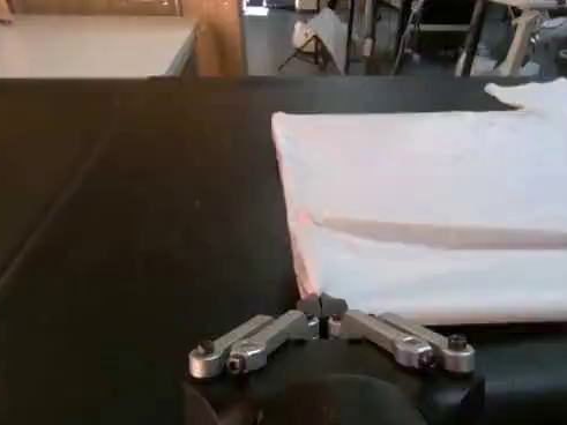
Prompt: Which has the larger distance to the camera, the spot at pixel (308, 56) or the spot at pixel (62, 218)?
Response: the spot at pixel (308, 56)

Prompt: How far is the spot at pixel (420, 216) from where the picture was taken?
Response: 33.7 cm

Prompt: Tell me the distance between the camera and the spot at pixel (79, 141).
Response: 47.0 cm

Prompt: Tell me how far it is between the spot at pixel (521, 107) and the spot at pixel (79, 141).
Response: 62.0 cm

